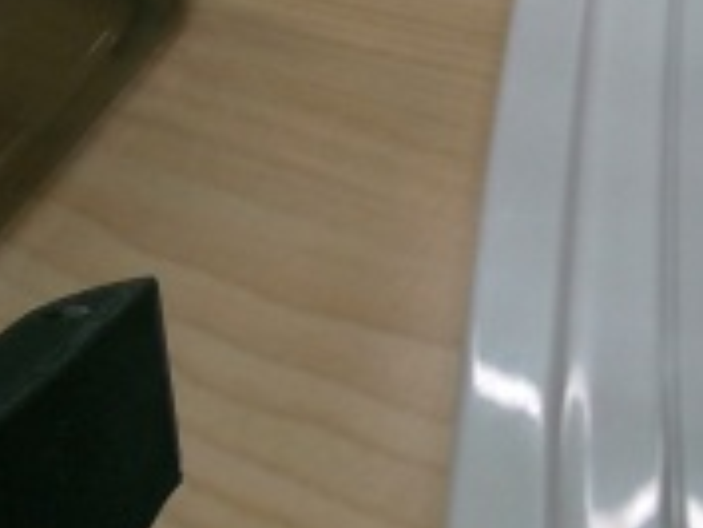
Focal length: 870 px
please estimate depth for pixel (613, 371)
14.6 cm

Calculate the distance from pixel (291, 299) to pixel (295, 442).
3.1 cm

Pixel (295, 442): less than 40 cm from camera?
Yep

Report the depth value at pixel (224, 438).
17.2 cm

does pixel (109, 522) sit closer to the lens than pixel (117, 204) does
Yep

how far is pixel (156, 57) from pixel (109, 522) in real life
16.9 cm

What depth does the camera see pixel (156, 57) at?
23.2 cm

